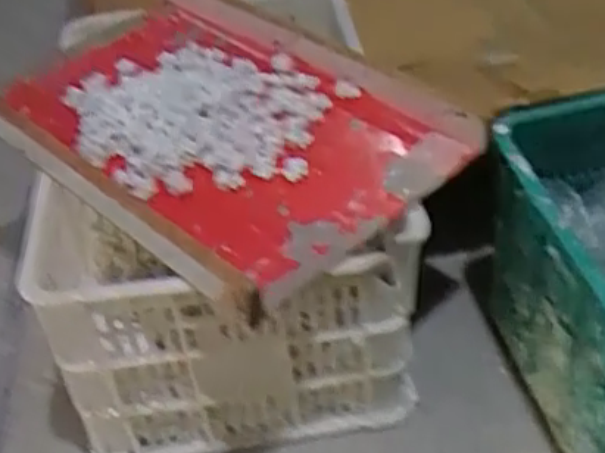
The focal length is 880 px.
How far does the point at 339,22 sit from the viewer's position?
1.162 meters

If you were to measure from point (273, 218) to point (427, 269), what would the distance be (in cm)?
40.5

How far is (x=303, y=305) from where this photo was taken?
3.009 ft

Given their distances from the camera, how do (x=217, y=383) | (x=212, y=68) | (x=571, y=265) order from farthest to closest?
(x=212, y=68) > (x=217, y=383) > (x=571, y=265)

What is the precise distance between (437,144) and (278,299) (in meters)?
0.274

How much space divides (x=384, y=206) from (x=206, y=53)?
364mm

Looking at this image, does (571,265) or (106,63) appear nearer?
(571,265)

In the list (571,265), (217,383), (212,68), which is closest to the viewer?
(571,265)

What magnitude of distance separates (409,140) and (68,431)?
0.578 m

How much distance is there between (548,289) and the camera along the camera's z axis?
99.2cm

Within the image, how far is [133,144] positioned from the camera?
103.8 cm

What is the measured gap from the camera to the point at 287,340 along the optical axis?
97.2cm

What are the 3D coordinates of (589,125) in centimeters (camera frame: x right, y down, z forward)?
(34.4, -12.1, 105.2)

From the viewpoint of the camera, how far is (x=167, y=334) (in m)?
0.956

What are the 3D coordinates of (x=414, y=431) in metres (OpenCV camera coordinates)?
(0.137, 0.251, 1.089)

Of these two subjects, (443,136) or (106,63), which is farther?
(106,63)

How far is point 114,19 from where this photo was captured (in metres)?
1.321

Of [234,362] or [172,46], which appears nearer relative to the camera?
[234,362]

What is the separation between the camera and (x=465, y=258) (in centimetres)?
126.8

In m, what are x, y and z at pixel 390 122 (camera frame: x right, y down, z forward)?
(0.104, -0.123, 1.040)

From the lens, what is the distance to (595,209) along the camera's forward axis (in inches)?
42.91

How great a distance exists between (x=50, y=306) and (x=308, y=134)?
13.52 inches

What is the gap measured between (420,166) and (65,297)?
39.6 centimetres
